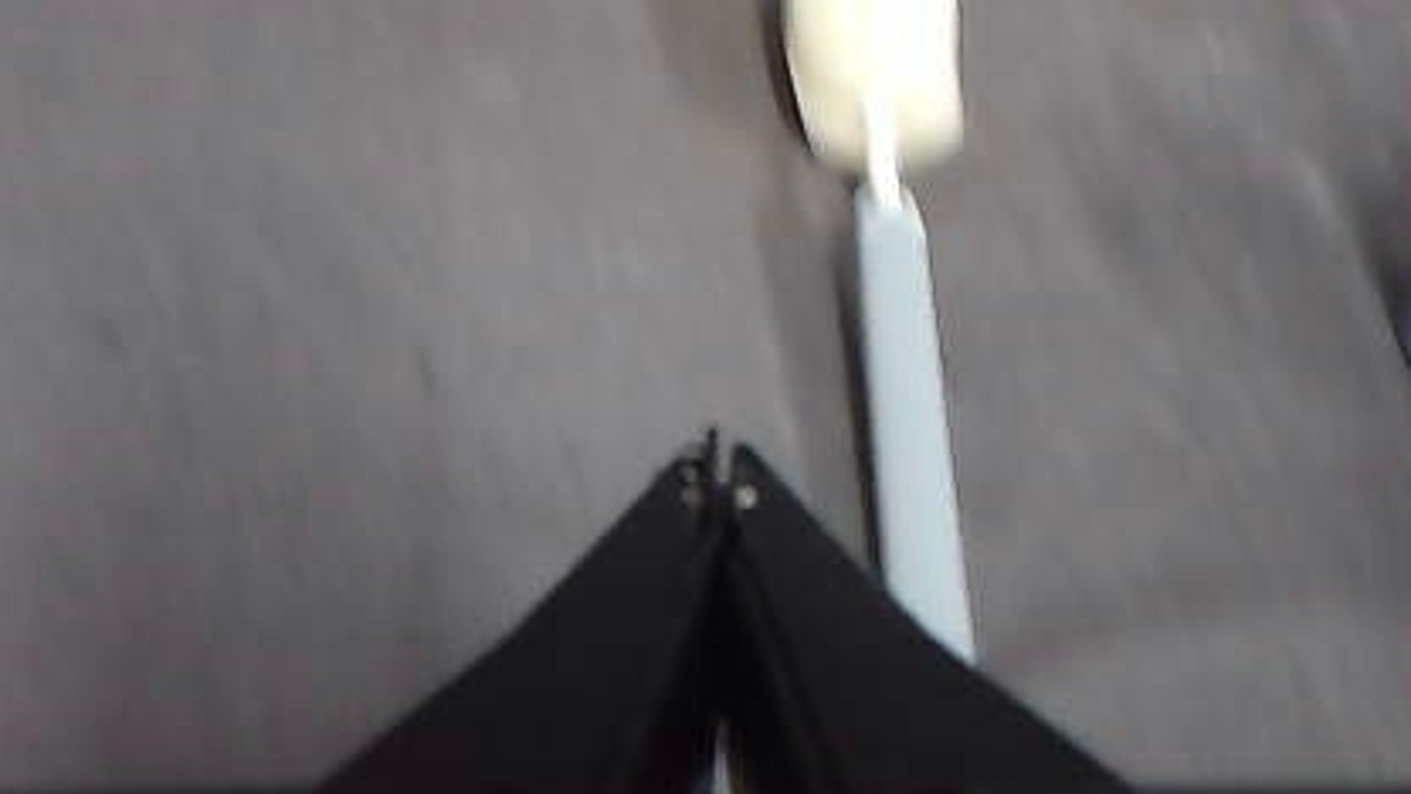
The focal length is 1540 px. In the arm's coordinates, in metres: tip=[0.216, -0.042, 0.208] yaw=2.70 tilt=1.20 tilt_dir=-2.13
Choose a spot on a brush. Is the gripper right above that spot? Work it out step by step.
Brush: pixel (897, 252)
Where the gripper would land: below the picture
Offset right in the picture ≈ 0.099 m
Offset up in the picture ≈ 0.217 m
Picture right, in the arm's axes = (cos(yaw), sin(yaw)) = (cos(2.70), sin(2.70)) = (-0.904, 0.427)
Picture up, in the arm's axes = (-sin(yaw), cos(yaw)) = (-0.427, -0.904)
Move = offset right · picture right + offset up · picture up = 0.099 · (-0.904, 0.427) + 0.217 · (-0.427, -0.904) = (-0.182, -0.154) m
Goal = tip + move = (0.216, -0.042) + (-0.182, -0.154) = (0.034, -0.196) m
Length of the move = √((-0.182)² + (-0.154)²) = 0.238 m
Lined up (within 0.02 m)? 0.238 ≥ 0.02, so no
